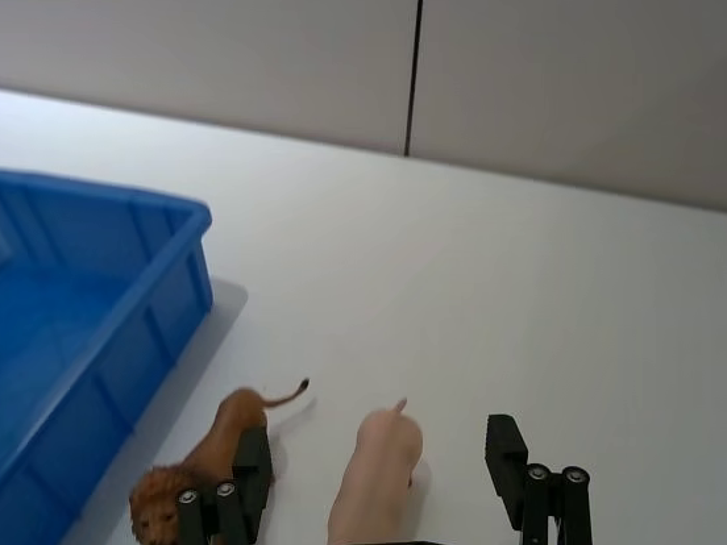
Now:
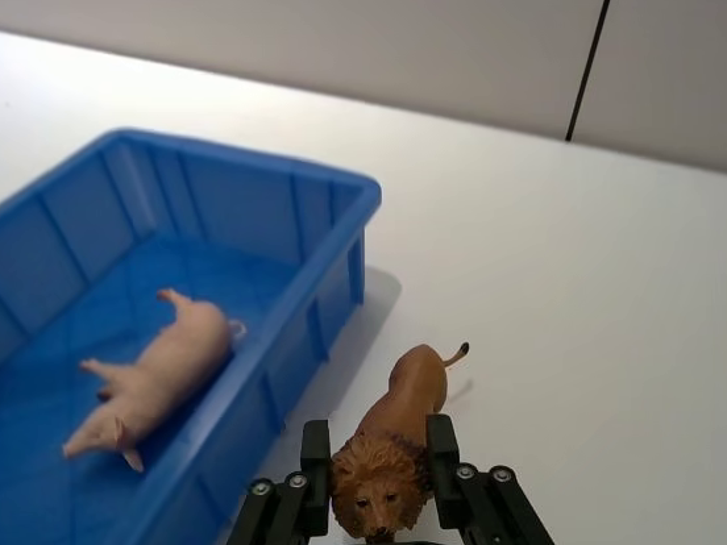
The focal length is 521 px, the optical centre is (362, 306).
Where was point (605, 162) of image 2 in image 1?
[432, 174]
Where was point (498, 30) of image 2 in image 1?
[331, 62]
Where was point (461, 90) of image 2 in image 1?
[308, 114]
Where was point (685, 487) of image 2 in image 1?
[469, 437]
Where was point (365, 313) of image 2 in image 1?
[212, 322]
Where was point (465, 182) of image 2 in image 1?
[310, 198]
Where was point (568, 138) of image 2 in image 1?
[406, 153]
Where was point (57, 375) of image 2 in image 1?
out of view
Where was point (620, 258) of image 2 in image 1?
[437, 256]
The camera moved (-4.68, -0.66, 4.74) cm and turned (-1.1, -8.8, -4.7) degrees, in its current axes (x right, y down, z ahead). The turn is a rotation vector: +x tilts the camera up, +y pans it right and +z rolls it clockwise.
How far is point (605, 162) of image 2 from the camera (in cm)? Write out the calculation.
Same point in image 1: (432, 174)
Lens distortion: small
With the camera's turn undone = (432, 174) rotated by (1.1, 8.8, 4.7) degrees = (528, 168)
Parallax in x = 528 - 605 = -77 px
Pixels from centre = 528 - 362 = 166 px
Depth = (focal length * move right - pixels from centre * move ahead) / parallax = (521 * (-4.68) - 166 * 4.74) / (-77) = (-2438.28 - 786.84) / (-77) = -3225.12 / (-77) = 41.9 cm
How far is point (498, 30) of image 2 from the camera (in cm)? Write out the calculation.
Same point in image 1: (331, 62)
Lens distortion: small
With the camera's turn undone = (331, 62) rotated by (1.1, 8.8, 4.7) degrees = (432, 50)
Parallax in x = 432 - 498 = -66 px
Pixels from centre = 432 - 362 = 70 px
Depth = (focal length * move right - pixels from centre * move ahead) / parallax = (521 * (-4.68) - 70 * 4.74) / (-66) = (-2438.28 - 331.8) / (-66) = -2770.08 / (-66) = 42.0 cm
